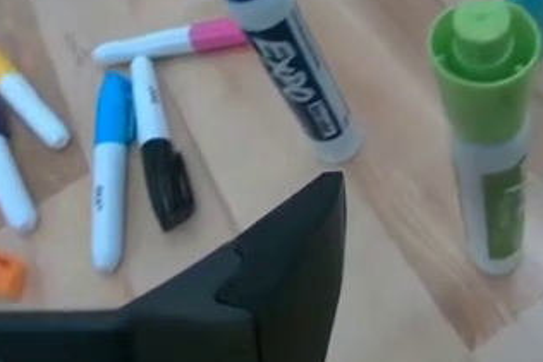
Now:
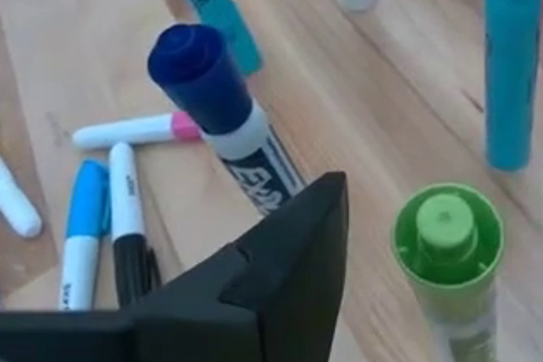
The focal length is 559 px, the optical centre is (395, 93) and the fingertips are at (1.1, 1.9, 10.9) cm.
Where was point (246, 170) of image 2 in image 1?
[271, 44]
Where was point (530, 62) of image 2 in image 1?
out of view
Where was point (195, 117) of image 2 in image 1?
out of view
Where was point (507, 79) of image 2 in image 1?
out of view
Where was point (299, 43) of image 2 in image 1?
out of view
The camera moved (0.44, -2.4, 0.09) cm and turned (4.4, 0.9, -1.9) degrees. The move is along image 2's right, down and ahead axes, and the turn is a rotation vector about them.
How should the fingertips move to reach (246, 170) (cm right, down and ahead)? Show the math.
Same point in image 1: (271, 44)
Lens distortion: small
Corrected for the turn = (271, 44) rotated by (-4.4, -0.9, 1.9) degrees = (263, 83)
Shift in y = 83 - 170 = -87 px
Pixels from centre = 83 - 93 = -10 px
Depth = (focal length * move down - pixels from centre * move ahead) / shift = (559 * (-2.4) - (-10) * 0.09) / (-87) = (-1341.6 - (-0.9)) / (-87) = -1340.7 / (-87) = 15.4 cm
Right of the camera = (x - centre x) * depth / focal length = (246 - 395) * 15.4 / 559 = -4.1 cm
Down from the camera = (y - centre y) * depth / focal length = (170 - 93) * 15.4 / 559 = 2.1 cm
Offset = (right, down, depth) - fingertips = (-4.1, 2.1, 15.4) - (1.1, 1.9, 10.9) = (-5.2, 0.2, 4.5) cm
Between the fingers? no
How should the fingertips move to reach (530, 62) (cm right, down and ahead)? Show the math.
Same point in image 1: out of view, so can't triangulate
Depth by eye ~ 17.3 cm
Right of the camera = (x - centre x) * depth / focal length = (530 - 395) * 17.3 / 559 = 4.2 cm
Down from the camera = (y - centre y) * depth / focal length = (62 - 93) * 17.3 / 559 = -1.0 cm
Offset = (right, down, depth) - fingertips = (4.2, -1.0, 17.3) - (1.1, 1.9, 10.9) = (3.1, -2.9, 6.4) cm
Between the fingers? no
